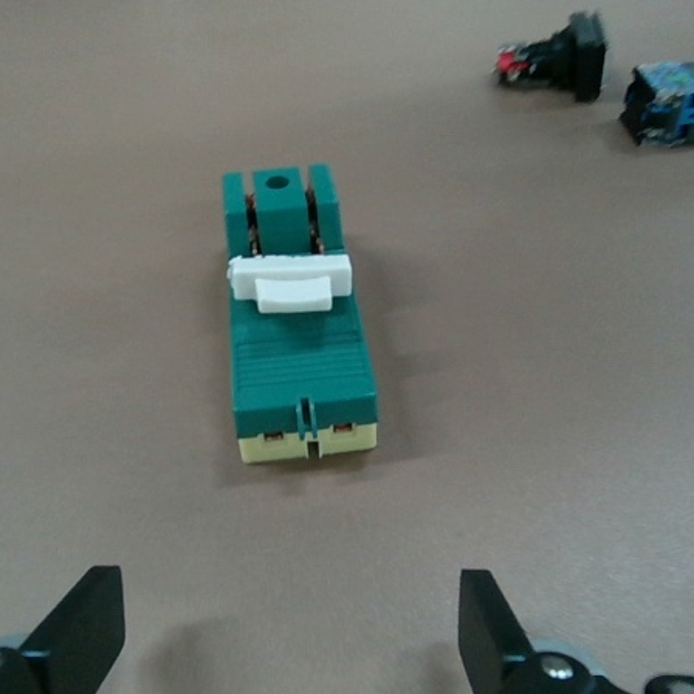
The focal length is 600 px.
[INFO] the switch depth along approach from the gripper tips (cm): 3.6
